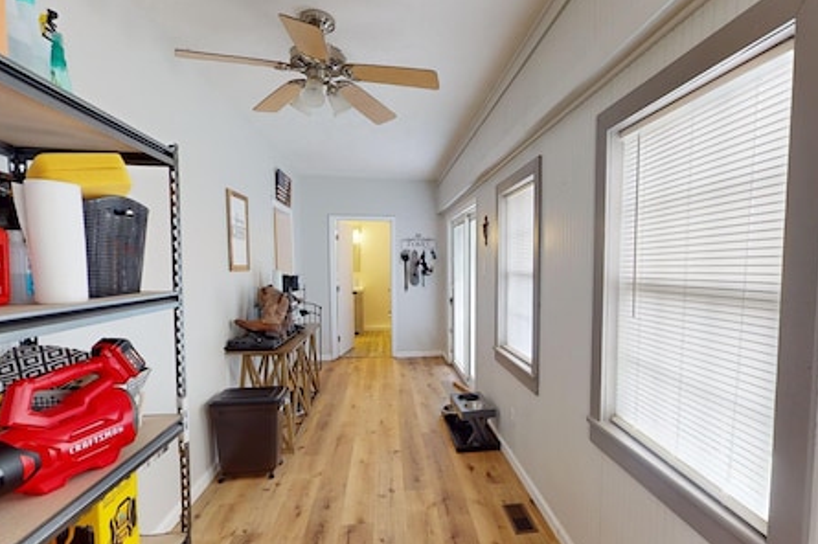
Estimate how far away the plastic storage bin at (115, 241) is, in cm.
108.5
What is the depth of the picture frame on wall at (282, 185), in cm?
470.1
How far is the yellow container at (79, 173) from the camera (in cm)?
102.4
